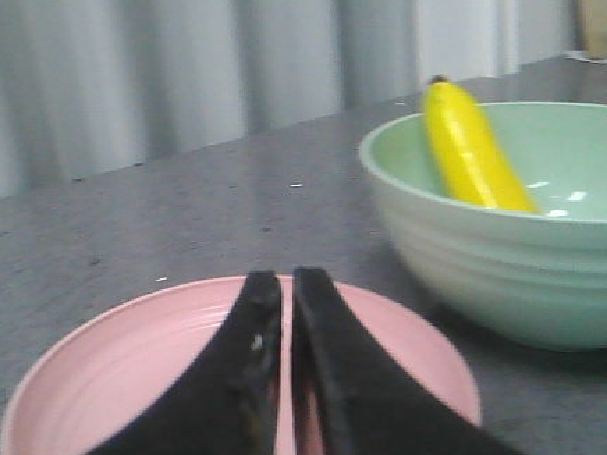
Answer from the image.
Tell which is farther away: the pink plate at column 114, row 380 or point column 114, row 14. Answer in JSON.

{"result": "point column 114, row 14"}

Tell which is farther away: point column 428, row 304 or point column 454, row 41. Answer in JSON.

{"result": "point column 454, row 41"}

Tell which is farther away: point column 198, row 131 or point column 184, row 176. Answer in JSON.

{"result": "point column 198, row 131"}

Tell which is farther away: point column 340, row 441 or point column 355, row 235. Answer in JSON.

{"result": "point column 355, row 235"}

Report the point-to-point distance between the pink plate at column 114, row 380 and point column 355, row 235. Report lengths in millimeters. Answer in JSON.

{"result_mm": 221}

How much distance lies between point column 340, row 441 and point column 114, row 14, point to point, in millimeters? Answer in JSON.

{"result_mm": 664}

